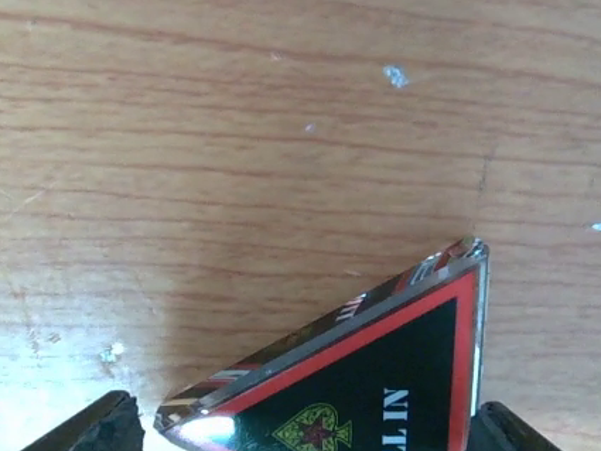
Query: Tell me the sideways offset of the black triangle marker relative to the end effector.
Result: 0.6 centimetres right
